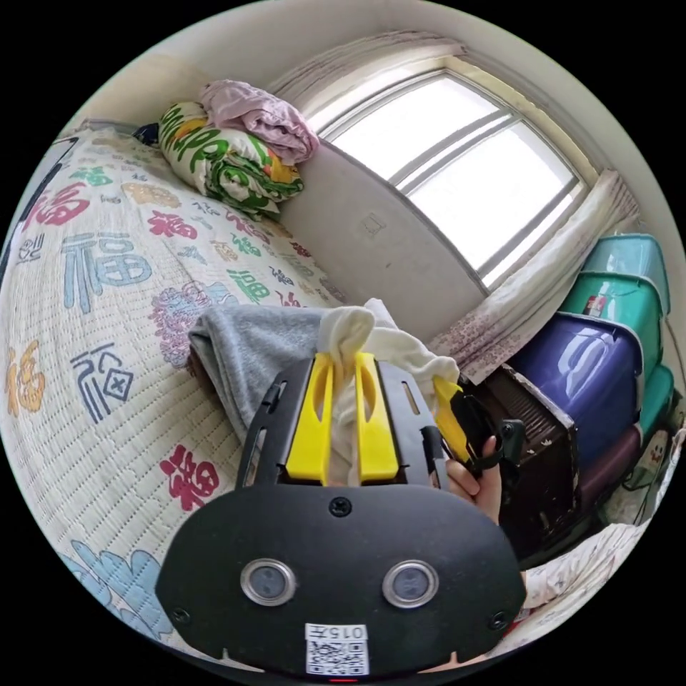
Question: I'm wondering how far the spot at pixel [301, 316] is from the spot at pixel [309, 236]. Answer in centimeters. Return JSON.
Answer: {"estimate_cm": 131.5}

Question: Say the depth of the spot at pixel [504, 308]. Answer in centimeters. Return JSON.
Answer: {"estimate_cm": 93.4}

Question: Do you think the spot at pixel [173, 304] or the spot at pixel [350, 240] is closer to the camera? Return JSON.
Answer: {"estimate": "spot at pixel [173, 304]"}

Question: distance from camera to the spot at pixel [309, 236] in centimeters? Return JSON.
Answer: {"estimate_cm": 134.6}

Question: Work out how far the spot at pixel [301, 316] is from the camera's viewpoint. Answer in centimeters. Return JSON.
Answer: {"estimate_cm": 31.4}

Question: How far is the spot at pixel [454, 289] from where the picture was taken in centimeters? Return JSON.
Answer: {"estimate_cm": 121.8}

Question: Give the depth of the spot at pixel [328, 176] relative to the camera. Answer in centimeters. Return JSON.
Answer: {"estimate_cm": 116.9}

Question: How far off is the spot at pixel [504, 308] from the spot at pixel [173, 304] in centimeters? Return JSON.
Answer: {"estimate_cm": 139.9}

